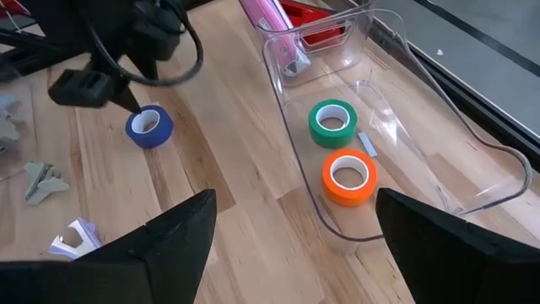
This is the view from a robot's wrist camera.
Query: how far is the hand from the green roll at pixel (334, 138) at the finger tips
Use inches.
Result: 9.5 inches
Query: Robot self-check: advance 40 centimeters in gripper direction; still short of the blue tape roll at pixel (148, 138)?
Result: No
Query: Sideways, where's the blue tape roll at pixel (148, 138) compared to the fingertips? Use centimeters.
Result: Left by 18.6 centimeters
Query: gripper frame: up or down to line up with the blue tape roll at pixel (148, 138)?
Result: Down
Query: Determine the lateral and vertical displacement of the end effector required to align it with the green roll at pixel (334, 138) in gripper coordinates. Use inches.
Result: Right by 2.5 inches, down by 1.9 inches
